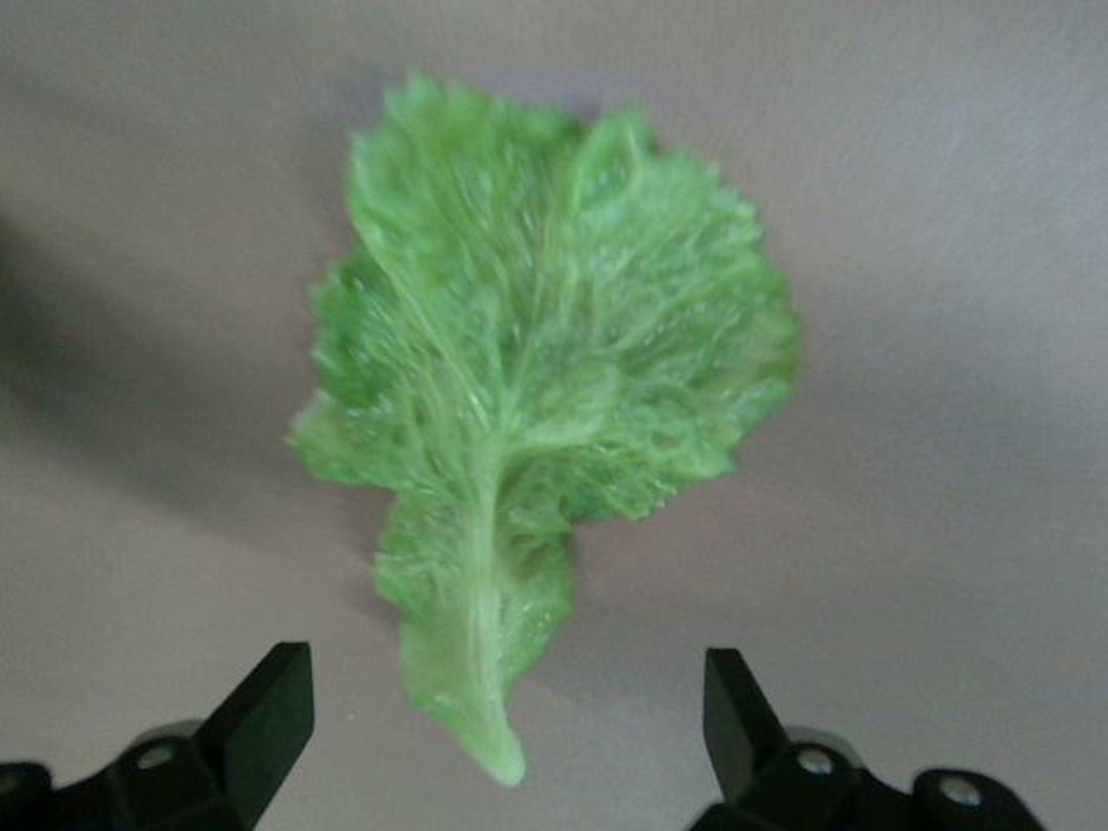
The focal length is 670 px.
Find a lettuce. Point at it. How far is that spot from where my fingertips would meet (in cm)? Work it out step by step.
Where the fingertips would meet: pixel (514, 662), depth ≈ 16.4 cm
Lettuce: pixel (556, 319), depth ≈ 15.2 cm
Forward = object depth - fingertip depth = 15.2 - 16.4 = -1.2 cm
Right of the fingertips ≈ 1.0 cm
Down from the fingertips ≈ -8.2 cm
Straight-line distance = √(forward² + right² + down²) = √((-1.2)² + 1.0² + (-8.2)²) = 8.3 cm
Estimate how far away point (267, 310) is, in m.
0.175
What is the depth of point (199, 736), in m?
0.114
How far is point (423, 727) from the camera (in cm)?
23.9
